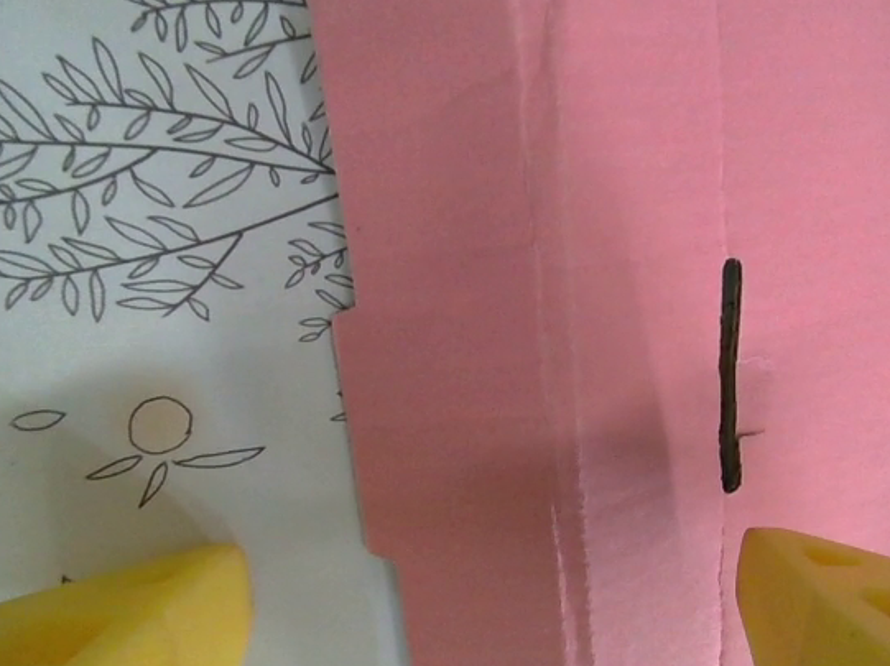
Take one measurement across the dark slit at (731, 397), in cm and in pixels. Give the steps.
Actual size ≈ 4.1 cm
Endpoints: (731, 259), (731, 492)
Size in pixels = 492 - 259 = 233 px
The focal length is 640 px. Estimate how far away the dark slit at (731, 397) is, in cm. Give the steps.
Distance from the camera = focal length · actual size / size in pixels = 640 · 4.1 / 233 = 11.3 cm
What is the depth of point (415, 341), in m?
0.09
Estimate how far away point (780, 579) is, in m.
0.08
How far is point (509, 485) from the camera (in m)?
0.09
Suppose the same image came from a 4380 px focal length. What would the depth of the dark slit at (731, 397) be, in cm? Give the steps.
Distance from the camera = focal length · actual size / size in pixels = 4380 · 4.1 / 233 = 77.1 cm
